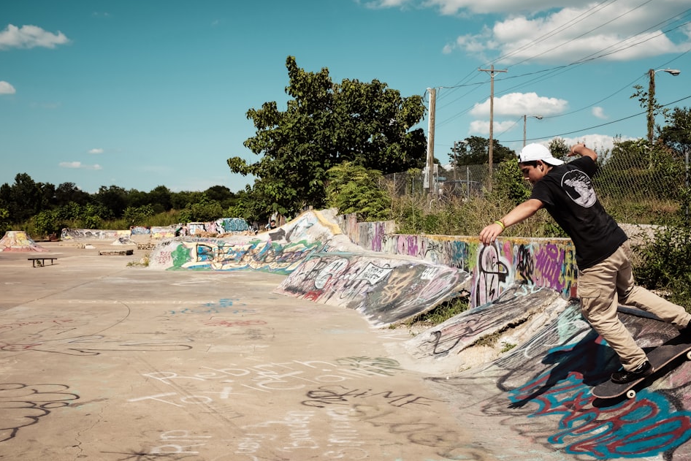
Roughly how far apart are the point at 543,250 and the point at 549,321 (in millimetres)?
1175

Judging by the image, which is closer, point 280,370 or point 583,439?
point 583,439

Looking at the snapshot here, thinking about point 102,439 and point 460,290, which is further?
point 460,290

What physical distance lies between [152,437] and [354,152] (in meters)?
26.9

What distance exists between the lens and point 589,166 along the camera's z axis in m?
4.20

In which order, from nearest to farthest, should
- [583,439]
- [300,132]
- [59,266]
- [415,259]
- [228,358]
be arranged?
[583,439]
[228,358]
[415,259]
[59,266]
[300,132]

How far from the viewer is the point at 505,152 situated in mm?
76889

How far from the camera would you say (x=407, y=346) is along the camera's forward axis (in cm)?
759

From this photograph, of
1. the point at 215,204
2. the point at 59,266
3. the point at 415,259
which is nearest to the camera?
the point at 415,259

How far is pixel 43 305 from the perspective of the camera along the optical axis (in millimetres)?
11670

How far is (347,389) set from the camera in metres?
5.68

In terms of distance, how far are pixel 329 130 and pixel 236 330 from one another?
2154cm

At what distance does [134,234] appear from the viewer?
2444 inches

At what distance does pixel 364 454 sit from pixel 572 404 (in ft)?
5.92

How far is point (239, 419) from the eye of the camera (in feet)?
15.4

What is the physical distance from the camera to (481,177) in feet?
49.7

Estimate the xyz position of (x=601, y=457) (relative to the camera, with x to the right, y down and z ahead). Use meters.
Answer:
(1.67, 1.48, 3.62)

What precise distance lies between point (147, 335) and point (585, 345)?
6288mm

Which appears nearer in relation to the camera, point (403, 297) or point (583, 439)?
point (583, 439)

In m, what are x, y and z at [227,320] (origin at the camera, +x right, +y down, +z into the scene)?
(-2.15, 1.63, 10.03)

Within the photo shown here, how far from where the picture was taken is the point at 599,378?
465 cm

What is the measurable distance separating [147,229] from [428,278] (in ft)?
194

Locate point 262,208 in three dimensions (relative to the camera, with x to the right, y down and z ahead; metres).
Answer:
(-5.31, -1.41, 35.22)
